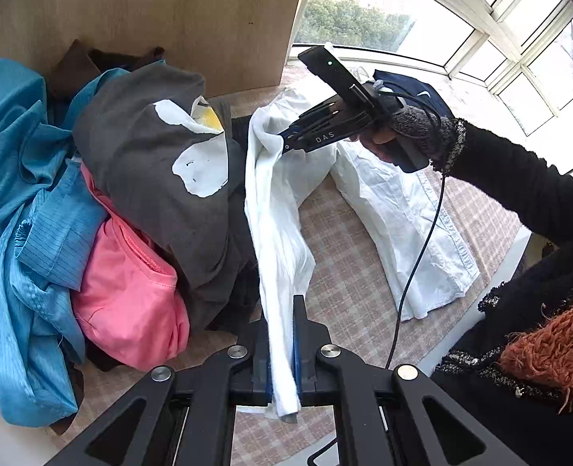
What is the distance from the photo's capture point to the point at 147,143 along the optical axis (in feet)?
0.683

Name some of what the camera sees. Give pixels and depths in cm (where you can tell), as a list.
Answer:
- blue garment [9, 189]
- white shirt [276, 221]
- checked cloth [352, 286]: 38.5 cm

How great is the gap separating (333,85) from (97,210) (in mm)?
304

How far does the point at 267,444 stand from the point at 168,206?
357mm

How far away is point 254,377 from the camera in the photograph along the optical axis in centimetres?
7.1

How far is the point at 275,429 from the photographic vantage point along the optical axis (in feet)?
0.933

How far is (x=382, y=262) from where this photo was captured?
40.8 cm

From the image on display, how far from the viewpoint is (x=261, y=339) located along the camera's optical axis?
89 mm

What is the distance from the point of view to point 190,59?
1.008 ft

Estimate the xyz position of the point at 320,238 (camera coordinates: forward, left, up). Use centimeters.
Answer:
(39.9, -5.4, -0.9)

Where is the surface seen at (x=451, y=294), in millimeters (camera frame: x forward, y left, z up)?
(419, -339, -124)

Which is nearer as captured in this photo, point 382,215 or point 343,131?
point 343,131

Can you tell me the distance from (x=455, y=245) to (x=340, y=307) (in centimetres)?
33.0

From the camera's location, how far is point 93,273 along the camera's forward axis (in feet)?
0.671

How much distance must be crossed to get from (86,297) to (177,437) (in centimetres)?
23.6

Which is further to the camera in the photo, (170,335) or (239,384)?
(170,335)

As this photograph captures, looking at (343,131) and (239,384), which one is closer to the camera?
(239,384)

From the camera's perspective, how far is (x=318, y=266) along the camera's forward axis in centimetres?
38.2
